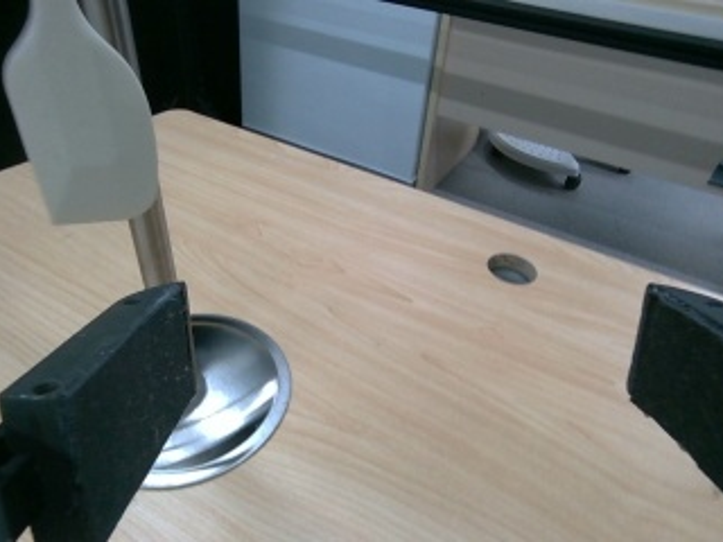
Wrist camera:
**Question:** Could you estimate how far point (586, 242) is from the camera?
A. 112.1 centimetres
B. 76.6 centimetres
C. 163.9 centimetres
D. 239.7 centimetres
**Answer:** C

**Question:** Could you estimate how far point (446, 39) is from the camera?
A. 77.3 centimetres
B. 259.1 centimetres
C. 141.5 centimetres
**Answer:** C

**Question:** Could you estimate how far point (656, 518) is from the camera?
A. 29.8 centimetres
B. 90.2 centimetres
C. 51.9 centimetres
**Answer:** A

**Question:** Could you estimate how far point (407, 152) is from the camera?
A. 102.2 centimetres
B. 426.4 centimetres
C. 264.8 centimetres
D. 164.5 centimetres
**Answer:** D

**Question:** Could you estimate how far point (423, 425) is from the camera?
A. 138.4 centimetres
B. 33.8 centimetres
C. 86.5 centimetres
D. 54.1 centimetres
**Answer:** B

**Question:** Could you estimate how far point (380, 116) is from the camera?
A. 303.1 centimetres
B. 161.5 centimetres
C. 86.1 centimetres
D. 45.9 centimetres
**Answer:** B

